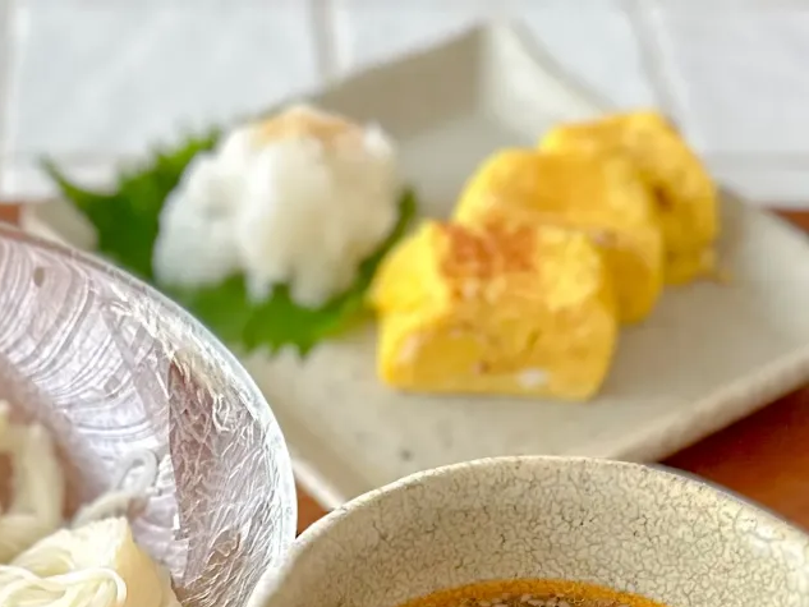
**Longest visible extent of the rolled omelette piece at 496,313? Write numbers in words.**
two inches

